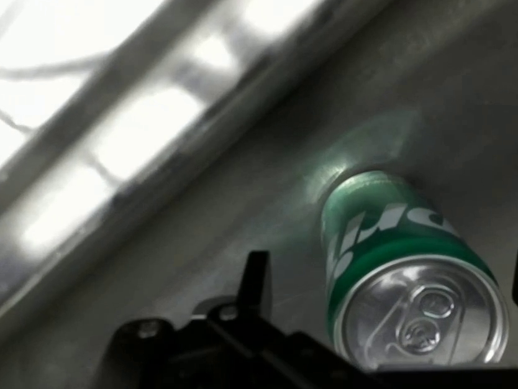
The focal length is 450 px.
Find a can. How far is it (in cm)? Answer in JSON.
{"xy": [417, 311], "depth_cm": 13.9}
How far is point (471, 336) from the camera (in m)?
0.142
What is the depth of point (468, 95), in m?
0.214
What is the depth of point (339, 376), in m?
0.084
